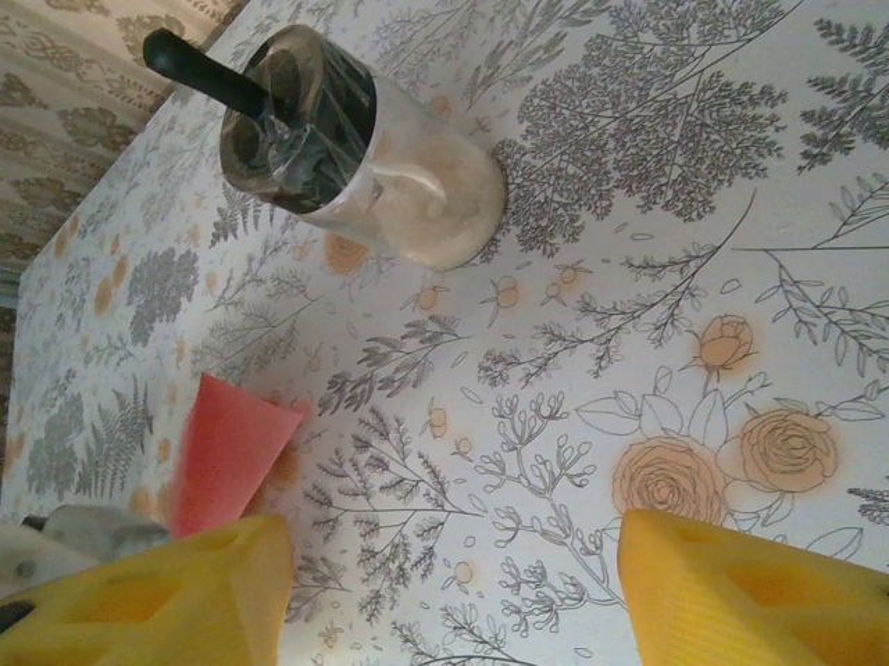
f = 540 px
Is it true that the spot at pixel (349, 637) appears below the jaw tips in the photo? yes
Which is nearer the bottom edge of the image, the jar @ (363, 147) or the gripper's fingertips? the gripper's fingertips
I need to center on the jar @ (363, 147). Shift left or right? left
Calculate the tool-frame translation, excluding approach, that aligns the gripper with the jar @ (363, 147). 0.03 metres to the left; 0.05 metres up
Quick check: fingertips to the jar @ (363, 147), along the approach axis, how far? 0.13 metres
